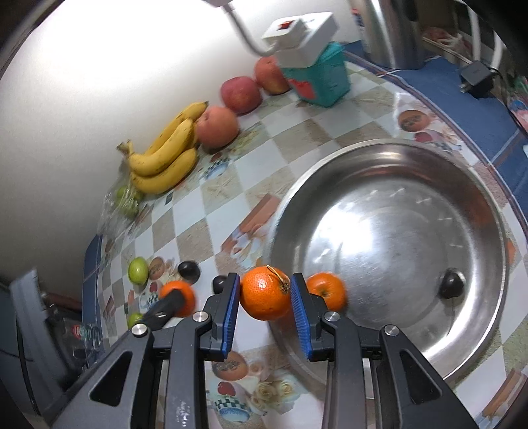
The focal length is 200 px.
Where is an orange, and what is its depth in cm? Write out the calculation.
Location: (264, 288)
Endpoints: (265, 265), (265, 320)
Span in the image = 320 - 265 = 55 px
Real span: about 3.6 cm
Distance = focal length * real span / span in the image = 200 * 3.6 / 55 = 13.1 cm
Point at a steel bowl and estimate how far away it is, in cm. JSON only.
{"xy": [385, 213], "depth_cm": 17.1}
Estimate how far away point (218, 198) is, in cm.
28.3
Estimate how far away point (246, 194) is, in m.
0.260
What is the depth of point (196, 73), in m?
0.307
